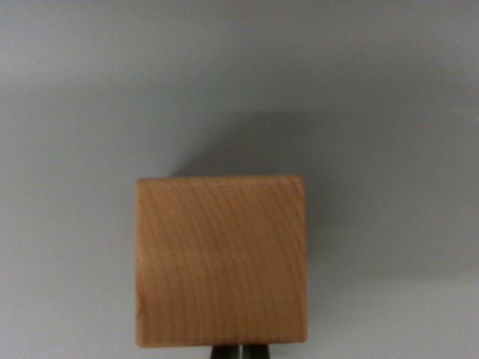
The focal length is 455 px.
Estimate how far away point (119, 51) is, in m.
0.160
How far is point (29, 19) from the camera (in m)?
0.159
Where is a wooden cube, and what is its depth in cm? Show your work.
Location: (221, 261)
Endpoints: (136, 263), (306, 259)
Apparent size = √((306 − 136)² + (263 − 259)²) = 170 px
Actual size ≈ 4.4 cm
Distance = focal length × actual size / apparent size = 455 × 4.4 / 170 = 11.8 cm
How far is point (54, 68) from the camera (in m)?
0.159
